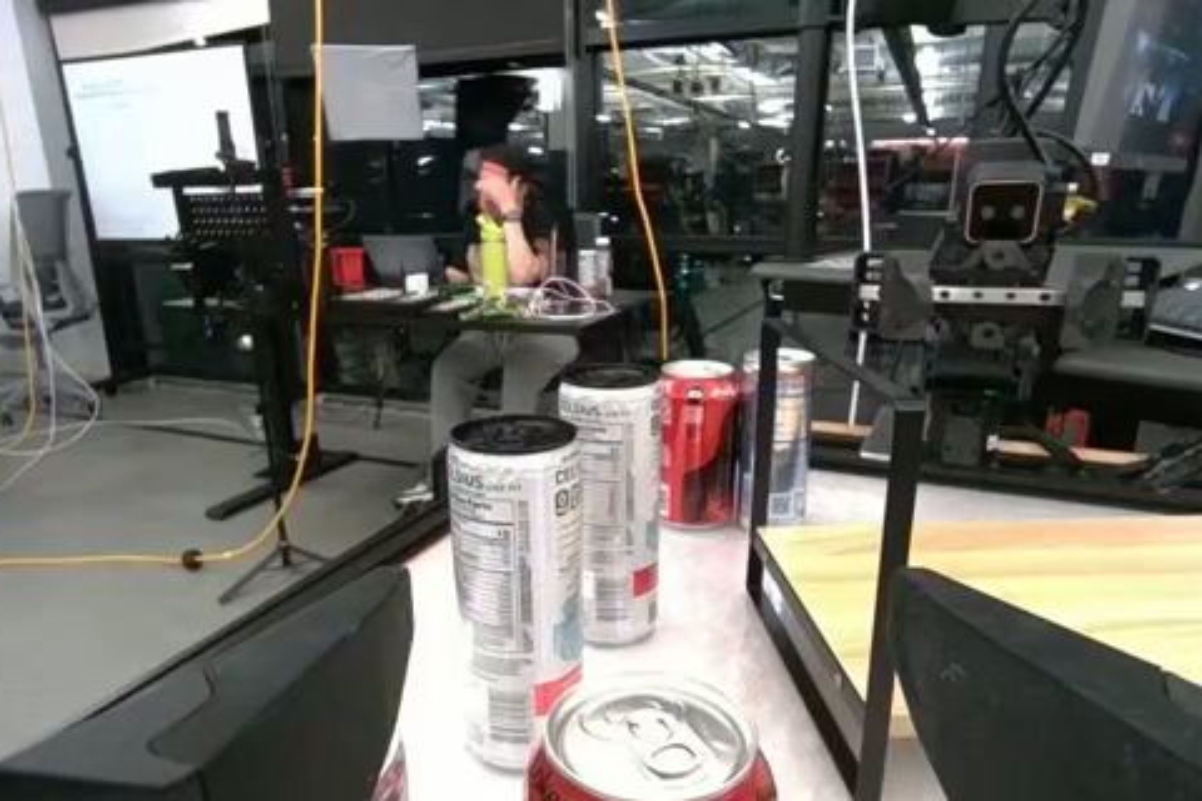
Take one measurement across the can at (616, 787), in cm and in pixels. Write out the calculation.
Real size ≈ 6.8 cm
Endpoints: (527, 787), (775, 787)
Apparent size = 775 − 527 = 248 px
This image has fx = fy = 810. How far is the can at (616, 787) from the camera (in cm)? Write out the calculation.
Distance from the camera = focal length × real size ÷ apparent size = 810 × 6.8 ÷ 248 = 22.2 cm
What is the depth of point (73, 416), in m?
4.29
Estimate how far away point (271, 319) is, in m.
2.51
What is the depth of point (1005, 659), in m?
0.08
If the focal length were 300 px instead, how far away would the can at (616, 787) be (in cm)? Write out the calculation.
Distance from the camera = focal length × real size ÷ apparent size = 300 × 6.8 ÷ 248 = 8.2 cm
